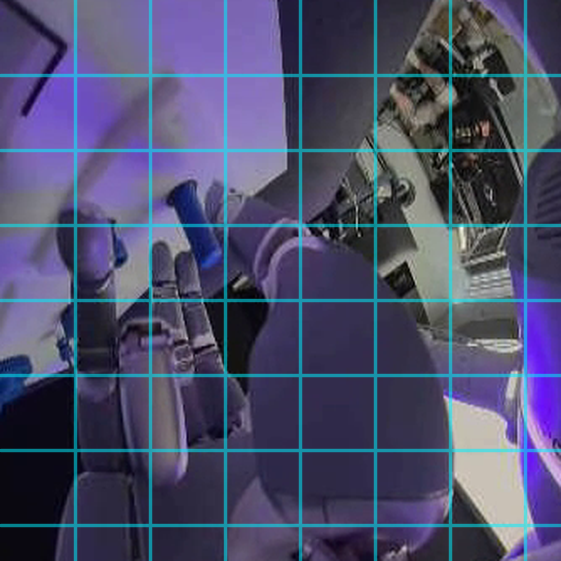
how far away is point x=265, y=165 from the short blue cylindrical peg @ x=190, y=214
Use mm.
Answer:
97 mm.
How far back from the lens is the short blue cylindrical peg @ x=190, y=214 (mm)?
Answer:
121 mm.
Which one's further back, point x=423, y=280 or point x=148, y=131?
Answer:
Point x=423, y=280.
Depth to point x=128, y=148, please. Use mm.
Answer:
78 mm.
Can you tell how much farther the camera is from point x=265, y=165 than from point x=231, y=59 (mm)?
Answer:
112 mm.
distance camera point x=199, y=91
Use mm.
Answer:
85 mm.
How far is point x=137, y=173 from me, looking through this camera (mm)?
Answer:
91 mm.
